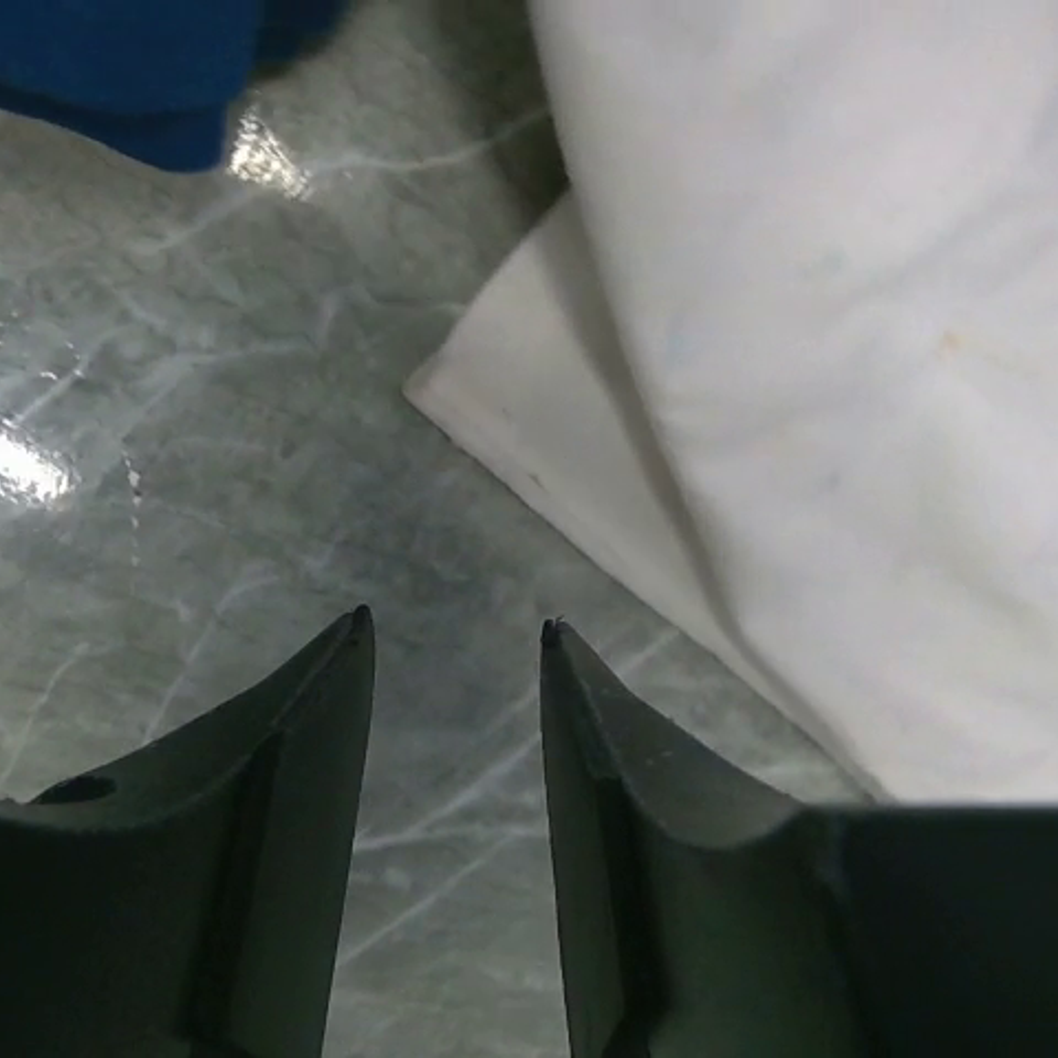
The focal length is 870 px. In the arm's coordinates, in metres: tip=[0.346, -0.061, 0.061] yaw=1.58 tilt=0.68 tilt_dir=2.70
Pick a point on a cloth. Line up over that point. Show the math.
Cloth: at (869, 419)
Going straight down, the gripper lands at: (392, 554)
Offset right in the picture ≈ 0.100 m
Offset up in the picture ≈ 0.031 m
Picture right, in the arm's axes = (cos(yaw), sin(yaw)) = (cos(1.58), sin(1.58)) = (-0.009, 1.000)
Picture up, in the arm's axes = (-sin(yaw), cos(yaw)) = (-1.000, -0.009)
Move = offset right × picture right + offset up × picture up = 0.100 × (-0.009, 1.000) + 0.031 × (-1.000, -0.009) = (-0.032, 0.100) m
Goal = tip + move = (0.346, -0.061) + (-0.032, 0.100) = (0.314, 0.039) m
Length of the move = √((-0.032)² + 0.100²) = 0.105 m
Already lined up (within 0.02 m)? 0.105 ≥ 0.02, so no
